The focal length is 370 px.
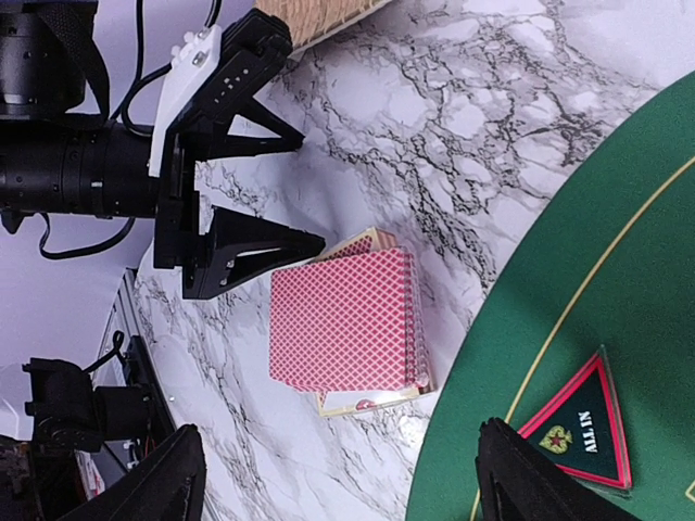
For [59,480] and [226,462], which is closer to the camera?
[226,462]

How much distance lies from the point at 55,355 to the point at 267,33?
64.9 centimetres

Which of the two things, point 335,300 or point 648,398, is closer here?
point 648,398

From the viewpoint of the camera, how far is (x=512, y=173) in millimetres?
172

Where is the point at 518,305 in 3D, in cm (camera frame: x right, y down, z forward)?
(8.3, 2.2, 15.8)

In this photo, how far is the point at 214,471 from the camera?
11.10 inches

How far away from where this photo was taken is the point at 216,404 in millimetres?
294

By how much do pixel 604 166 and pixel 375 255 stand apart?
0.118m

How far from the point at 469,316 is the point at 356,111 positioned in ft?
0.523

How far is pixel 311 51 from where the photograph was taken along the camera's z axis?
0.979ft

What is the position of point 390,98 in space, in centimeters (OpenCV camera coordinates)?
(3.4, -10.6, 23.1)

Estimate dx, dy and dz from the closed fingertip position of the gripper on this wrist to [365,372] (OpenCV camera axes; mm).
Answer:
(11, 0, 70)

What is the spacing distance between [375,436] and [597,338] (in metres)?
0.128

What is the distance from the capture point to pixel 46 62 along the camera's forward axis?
0.124 meters

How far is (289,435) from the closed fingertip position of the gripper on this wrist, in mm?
160

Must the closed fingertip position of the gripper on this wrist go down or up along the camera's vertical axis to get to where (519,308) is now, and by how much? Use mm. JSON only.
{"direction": "up", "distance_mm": 29}

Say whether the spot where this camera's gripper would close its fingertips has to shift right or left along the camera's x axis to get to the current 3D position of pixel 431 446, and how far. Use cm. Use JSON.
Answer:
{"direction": "right", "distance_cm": 4.6}

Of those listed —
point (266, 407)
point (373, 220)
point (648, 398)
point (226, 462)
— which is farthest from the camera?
point (226, 462)

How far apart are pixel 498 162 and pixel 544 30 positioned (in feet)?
0.294

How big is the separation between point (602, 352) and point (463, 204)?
0.332ft

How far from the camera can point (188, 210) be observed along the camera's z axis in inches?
7.51

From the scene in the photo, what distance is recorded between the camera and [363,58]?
0.836 ft

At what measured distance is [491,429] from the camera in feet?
0.285

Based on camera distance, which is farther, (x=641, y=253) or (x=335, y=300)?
(x=335, y=300)

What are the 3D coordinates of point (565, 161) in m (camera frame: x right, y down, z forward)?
(0.109, -0.047, 0.154)

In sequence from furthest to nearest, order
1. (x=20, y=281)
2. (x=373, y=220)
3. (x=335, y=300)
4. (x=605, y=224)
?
(x=20, y=281)
(x=373, y=220)
(x=335, y=300)
(x=605, y=224)

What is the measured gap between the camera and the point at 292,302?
20.3 cm
